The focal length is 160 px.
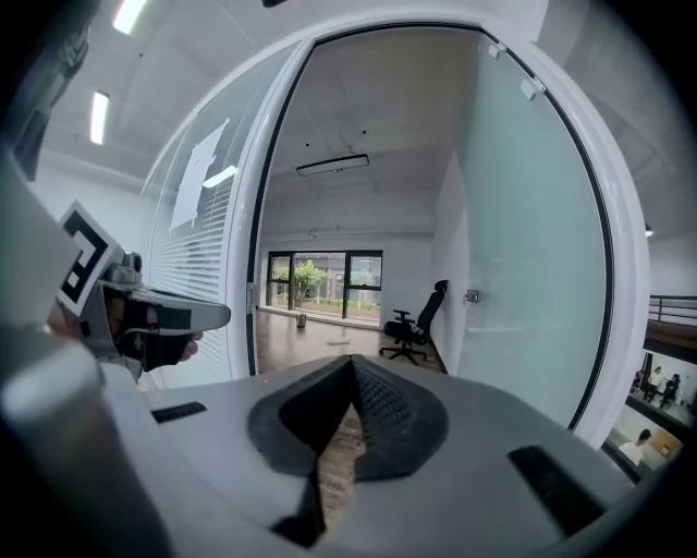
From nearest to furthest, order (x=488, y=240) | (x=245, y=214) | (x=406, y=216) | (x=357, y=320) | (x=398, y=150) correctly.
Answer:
(x=245, y=214) → (x=488, y=240) → (x=398, y=150) → (x=406, y=216) → (x=357, y=320)

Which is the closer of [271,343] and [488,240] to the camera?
[488,240]

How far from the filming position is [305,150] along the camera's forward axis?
2538 millimetres

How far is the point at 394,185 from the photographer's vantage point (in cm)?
325.5

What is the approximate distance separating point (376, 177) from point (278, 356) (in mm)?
3774

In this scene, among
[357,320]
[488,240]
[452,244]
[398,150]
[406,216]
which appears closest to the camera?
[488,240]

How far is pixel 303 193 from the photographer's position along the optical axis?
4.088 metres

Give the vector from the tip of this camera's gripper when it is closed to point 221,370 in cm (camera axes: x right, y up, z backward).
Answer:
(-35.2, -21.2, -24.9)

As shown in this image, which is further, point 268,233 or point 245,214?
point 268,233

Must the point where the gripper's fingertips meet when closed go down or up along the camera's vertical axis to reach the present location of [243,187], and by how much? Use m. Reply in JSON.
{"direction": "up", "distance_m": 0.279}

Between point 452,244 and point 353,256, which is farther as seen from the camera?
point 353,256

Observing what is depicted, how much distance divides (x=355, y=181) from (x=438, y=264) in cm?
255.0

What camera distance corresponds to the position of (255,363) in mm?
392

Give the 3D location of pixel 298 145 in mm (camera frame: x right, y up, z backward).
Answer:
(-897, 2325, -2411)

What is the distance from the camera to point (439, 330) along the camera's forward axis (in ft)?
7.227

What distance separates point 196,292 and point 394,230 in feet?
10.893

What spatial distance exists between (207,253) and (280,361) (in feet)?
6.452

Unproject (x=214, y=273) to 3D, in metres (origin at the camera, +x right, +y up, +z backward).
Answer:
(-0.396, 0.008, -0.402)

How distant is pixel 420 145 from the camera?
7.058ft

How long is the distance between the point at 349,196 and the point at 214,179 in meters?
3.578

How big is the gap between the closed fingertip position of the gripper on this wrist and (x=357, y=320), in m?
3.962

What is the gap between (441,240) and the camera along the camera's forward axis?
7.672ft

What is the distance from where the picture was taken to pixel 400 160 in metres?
2.605

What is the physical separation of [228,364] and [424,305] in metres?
3.399

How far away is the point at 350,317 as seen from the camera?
13.488 ft

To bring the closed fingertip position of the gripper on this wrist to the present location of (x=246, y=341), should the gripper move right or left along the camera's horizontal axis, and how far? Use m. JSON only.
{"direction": "left", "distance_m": 0.259}

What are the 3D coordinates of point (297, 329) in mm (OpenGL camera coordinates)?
(-1095, -1149, -3320)
